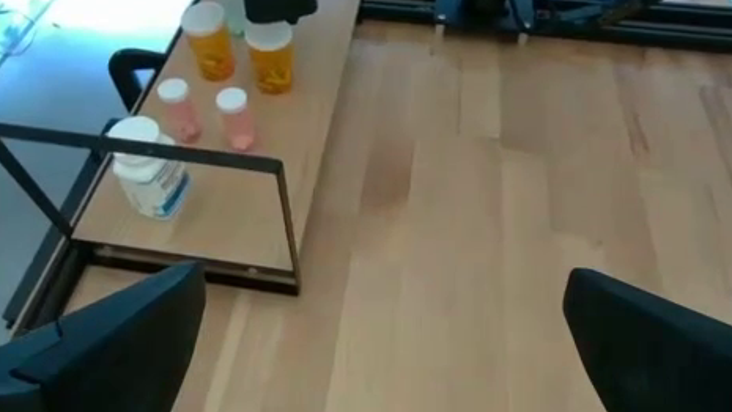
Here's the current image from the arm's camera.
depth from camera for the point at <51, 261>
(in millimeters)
434
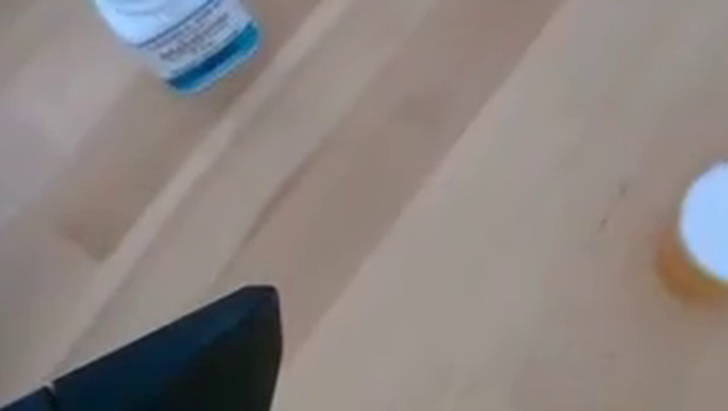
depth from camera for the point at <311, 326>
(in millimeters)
358
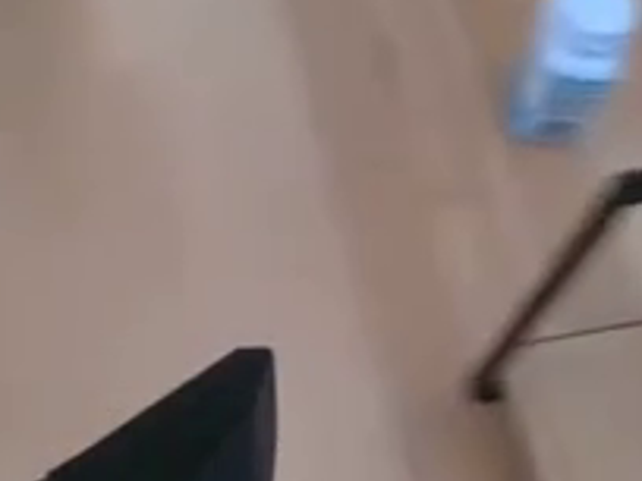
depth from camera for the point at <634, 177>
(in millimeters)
297
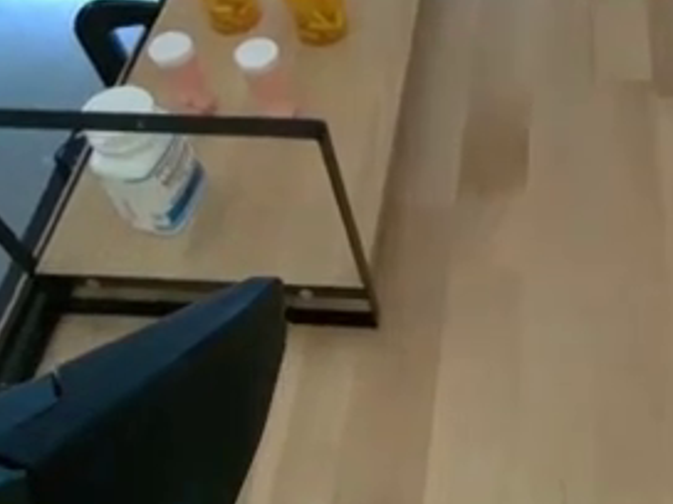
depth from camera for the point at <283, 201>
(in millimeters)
512
